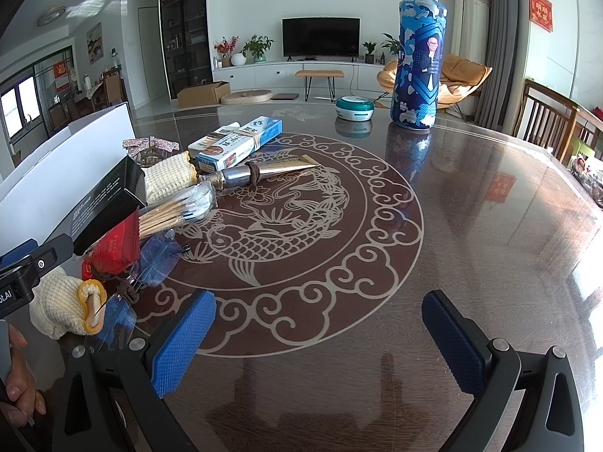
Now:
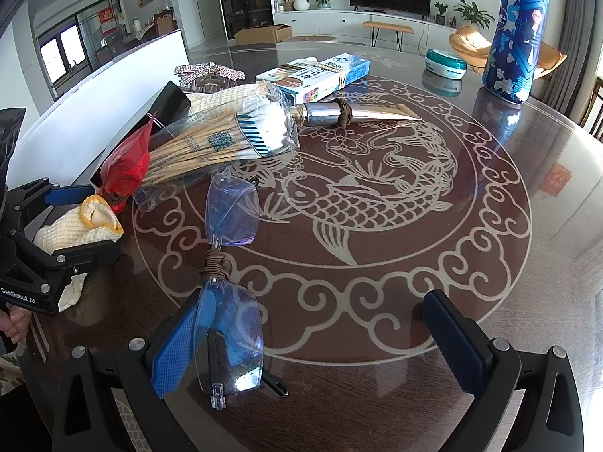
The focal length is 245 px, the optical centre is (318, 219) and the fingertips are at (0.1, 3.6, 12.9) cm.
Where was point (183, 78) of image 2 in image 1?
[130, 151]
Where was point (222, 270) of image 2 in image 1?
[168, 301]
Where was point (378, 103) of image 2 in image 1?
[284, 158]
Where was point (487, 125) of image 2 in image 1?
[397, 156]
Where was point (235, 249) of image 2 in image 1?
[176, 284]
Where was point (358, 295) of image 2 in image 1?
[262, 306]
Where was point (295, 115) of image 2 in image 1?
[215, 181]
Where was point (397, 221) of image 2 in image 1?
[292, 250]
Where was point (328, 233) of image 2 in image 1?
[239, 266]
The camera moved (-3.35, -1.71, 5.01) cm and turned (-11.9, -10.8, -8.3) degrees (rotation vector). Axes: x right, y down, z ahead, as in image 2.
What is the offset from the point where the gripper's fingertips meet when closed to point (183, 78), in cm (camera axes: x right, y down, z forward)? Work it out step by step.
In image 1: (130, 151)
Lens distortion: too large to triangulate
Depth by eye: about 20.9 cm
Right of the camera: about -15.1 cm
Down from the camera: about -15.7 cm
Offset = (right, down, depth) - fingertips = (-15.1, -15.7, 20.9) - (0.1, 3.6, 12.9) = (-15.2, -19.3, 8.0) cm
Is that point where the fingertips would close? no
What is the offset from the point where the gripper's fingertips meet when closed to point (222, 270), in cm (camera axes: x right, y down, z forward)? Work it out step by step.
In image 1: (168, 301)
Lens distortion: too large to triangulate
Depth by eye: about 11.3 cm
Right of the camera: about -4.8 cm
Down from the camera: about 2.6 cm
Offset = (right, down, depth) - fingertips = (-4.8, 2.6, 11.3) - (0.1, 3.6, 12.9) = (-4.9, -1.0, -1.6) cm
Is that point where the fingertips would close? maybe
